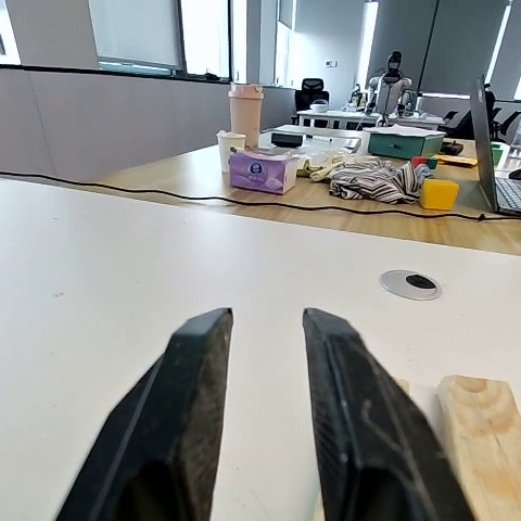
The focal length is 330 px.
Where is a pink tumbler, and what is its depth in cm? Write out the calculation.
Location: (245, 97)
Endpoints: (230, 114), (259, 116)
Span in the image = √((259 − 230)² + (116 − 114)²) = 29 px
Physical span ≈ 8.0 cm
Depth = focal length × physical span ÷ span in the image = 330 × 8.0 ÷ 29 = 91.0 cm
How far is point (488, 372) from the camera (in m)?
0.233
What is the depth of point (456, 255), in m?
0.388
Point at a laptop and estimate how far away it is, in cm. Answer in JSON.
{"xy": [508, 198], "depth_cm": 63.6}
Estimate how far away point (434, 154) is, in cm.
105.8
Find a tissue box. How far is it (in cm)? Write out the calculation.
Location: (255, 170)
Endpoints: (230, 169), (295, 176)
Span in the image = √((295 − 230)² + (176 − 169)²) = 65 px
Physical span ≈ 13.8 cm
Depth = focal length × physical span ÷ span in the image = 330 × 13.8 ÷ 65 = 70.1 cm
